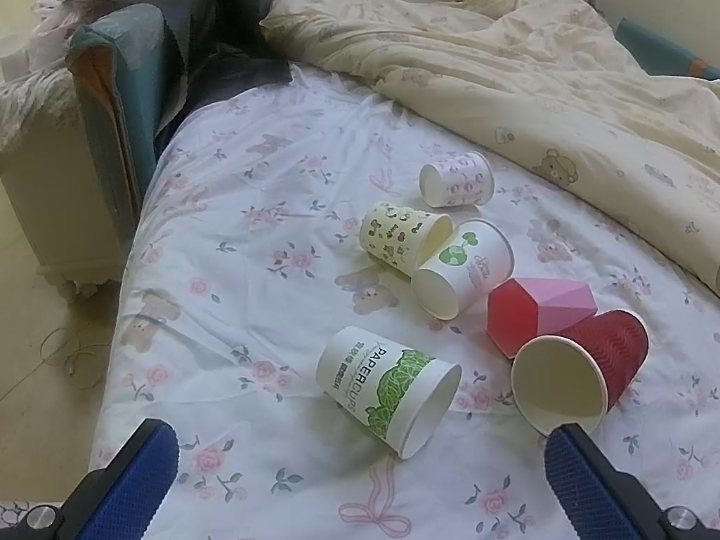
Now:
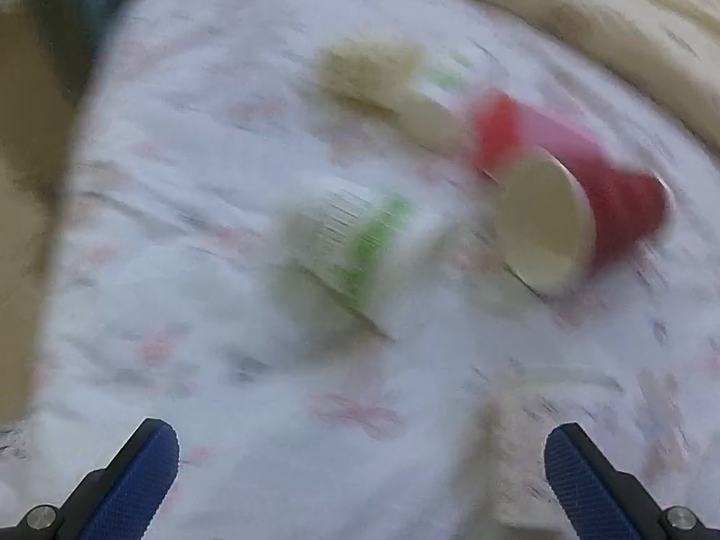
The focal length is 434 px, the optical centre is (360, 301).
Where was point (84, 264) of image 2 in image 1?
[141, 379]
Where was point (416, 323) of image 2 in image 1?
[423, 447]
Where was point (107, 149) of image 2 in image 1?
[160, 279]
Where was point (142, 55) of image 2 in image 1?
[186, 189]
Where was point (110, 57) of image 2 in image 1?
[155, 185]
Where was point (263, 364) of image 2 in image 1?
[300, 477]
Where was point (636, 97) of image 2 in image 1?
[618, 233]
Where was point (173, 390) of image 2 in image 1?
[223, 493]
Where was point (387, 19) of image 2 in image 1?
[400, 170]
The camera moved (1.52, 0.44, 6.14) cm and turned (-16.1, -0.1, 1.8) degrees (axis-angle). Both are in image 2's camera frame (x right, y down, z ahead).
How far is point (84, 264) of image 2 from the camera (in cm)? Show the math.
Match in image 1: (141, 379)
Lens distortion: too large to triangulate
Depth by eye ≈ 23.9 cm
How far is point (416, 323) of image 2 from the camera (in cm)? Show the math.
Match in image 1: (423, 447)
Lens distortion: small
With the camera's turn undone = (423, 447) rotated by (16.1, 0.1, -1.8) degrees = (423, 318)
Disparity in x = 423 - 416 = 7 px, too small to triangulate
Depth by eye ≈ 25.5 cm
